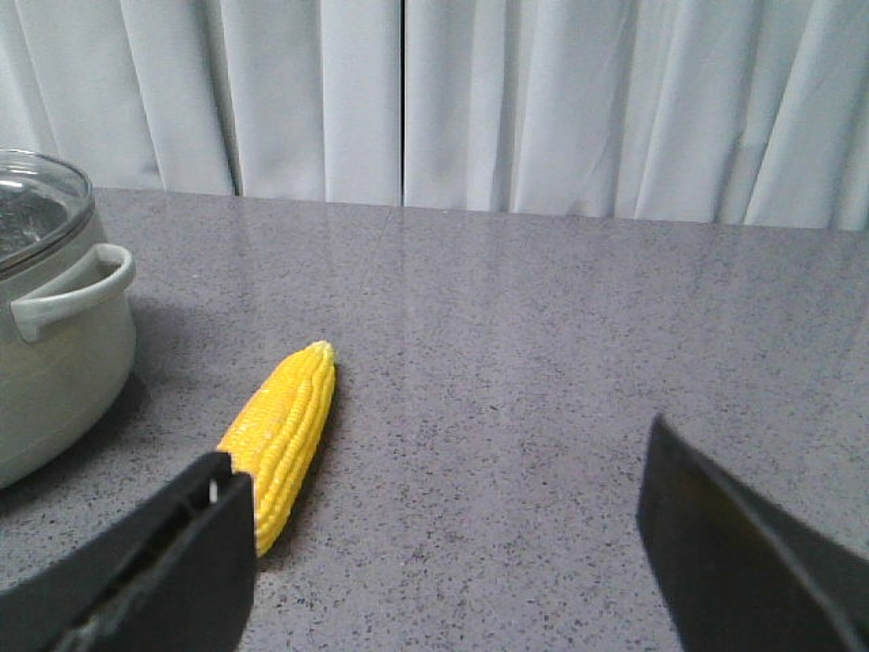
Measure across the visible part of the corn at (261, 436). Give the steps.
True size: about 4.9 cm
Edges: (231, 424), (311, 456)
Size in the image = sqrt((311 - 231)^2 + (456 - 424)^2) = 86 px
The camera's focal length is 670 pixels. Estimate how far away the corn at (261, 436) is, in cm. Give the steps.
Depth = focal length * true size / size in the image = 670 * 4.9 / 86 = 38.2 cm
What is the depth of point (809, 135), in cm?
68.6
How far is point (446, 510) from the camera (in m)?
0.386
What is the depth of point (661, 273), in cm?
64.8
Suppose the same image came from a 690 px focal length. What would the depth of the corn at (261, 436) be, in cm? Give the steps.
Depth = focal length * true size / size in the image = 690 * 4.9 / 86 = 39.3 cm
